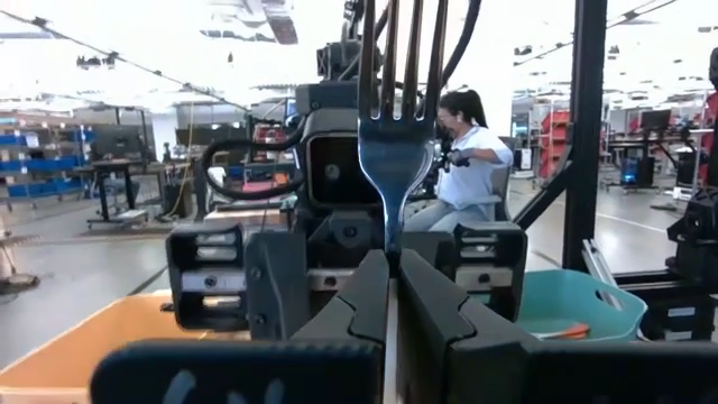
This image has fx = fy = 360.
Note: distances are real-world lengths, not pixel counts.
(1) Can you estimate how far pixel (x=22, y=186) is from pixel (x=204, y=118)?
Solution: 267 cm
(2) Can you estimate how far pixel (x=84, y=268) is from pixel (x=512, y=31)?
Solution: 570 cm
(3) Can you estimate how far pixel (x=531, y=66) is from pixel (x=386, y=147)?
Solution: 606 cm
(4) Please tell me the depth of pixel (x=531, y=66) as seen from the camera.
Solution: 527 cm
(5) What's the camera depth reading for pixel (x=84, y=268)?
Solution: 337 cm
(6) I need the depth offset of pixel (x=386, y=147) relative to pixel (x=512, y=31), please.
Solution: -478 cm
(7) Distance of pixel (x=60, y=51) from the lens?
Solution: 469 cm
